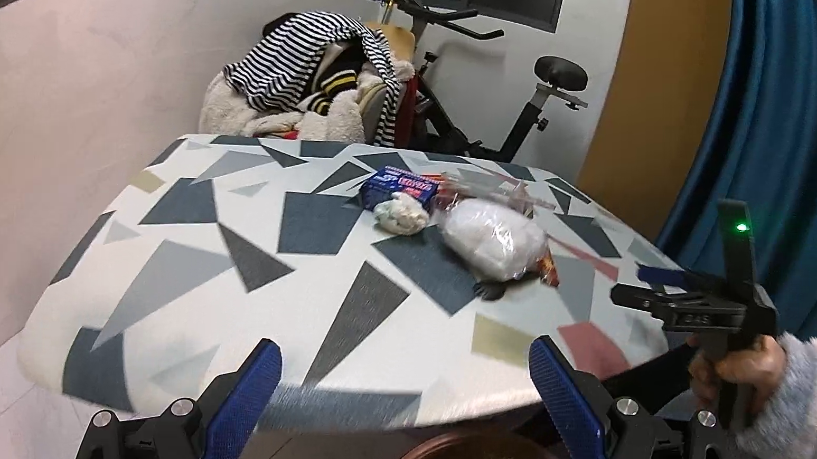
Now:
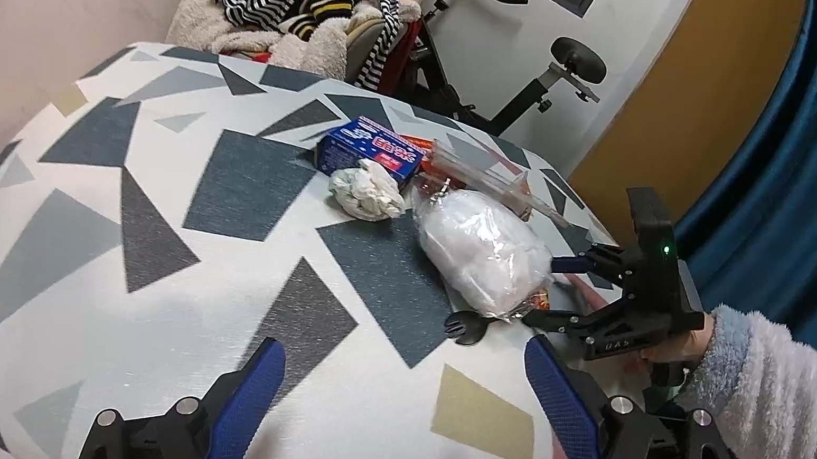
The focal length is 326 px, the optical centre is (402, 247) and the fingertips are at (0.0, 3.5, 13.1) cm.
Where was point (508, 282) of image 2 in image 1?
[509, 249]
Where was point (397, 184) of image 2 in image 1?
[422, 205]
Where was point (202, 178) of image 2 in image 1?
[281, 223]
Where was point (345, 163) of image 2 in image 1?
[382, 199]
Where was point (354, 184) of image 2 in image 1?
[391, 209]
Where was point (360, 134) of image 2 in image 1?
[388, 178]
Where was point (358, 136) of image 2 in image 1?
[387, 179]
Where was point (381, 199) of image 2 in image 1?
[411, 215]
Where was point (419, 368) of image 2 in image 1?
[457, 316]
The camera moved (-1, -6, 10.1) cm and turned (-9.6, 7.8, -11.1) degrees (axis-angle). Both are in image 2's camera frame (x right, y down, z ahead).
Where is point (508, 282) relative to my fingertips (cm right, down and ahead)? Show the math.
Match in image 1: (509, 249)
Lens distortion: small
With the camera's turn undone = (509, 249) rotated by (9.6, -7.8, 11.1) degrees = (465, 211)
Parallax in y = 211 - 282 = -71 px
Pixels from centre = 211 - 247 = -36 px
Depth = (focal length × move down - pixels from centre × move ahead) / parallax = (326 × (-6) - (-36) × 10.1) / (-71) = (-1956 - (-363.6)) / (-71) = -1592.4 / (-71) = 22.4 cm
Right of the camera ≈ 7.6 cm
Down from the camera ≈ 2.5 cm
Offset = (right, down, depth) - fingertips = (7.6, 2.5, 22.4) - (0.0, 3.5, 13.1) = (7.6, -1.0, 9.3) cm
Would the fingertips close on that exact spot? no
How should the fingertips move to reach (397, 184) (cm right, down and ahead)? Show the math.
Match in image 1: (422, 205)
Lens distortion: small
With the camera's turn undone = (422, 205) rotated by (9.6, -7.8, 11.1) degrees = (391, 149)
Parallax in y = 149 - 184 = -35 px
Pixels from centre = 149 - 247 = -98 px
Depth = (focal length × move down - pixels from centre × move ahead) / parallax = (326 × (-6) - (-98) × 10.1) / (-35) = (-1956 - (-989.8)) / (-35) = -966.2 / (-35) = 27.6 cm
Right of the camera = (x - centre x) × depth / focal length = (397 - 402) × 27.6 / 326 = -0.4 cm
Down from the camera = (y - centre y) × depth / focal length = (184 - 247) × 27.6 / 326 = -5.3 cm
Offset = (right, down, depth) - fingertips = (-0.4, -5.3, 27.6) - (0.0, 3.5, 13.1) = (-0.4, -8.8, 14.5) cm
Would the fingertips close on that exact spot? no
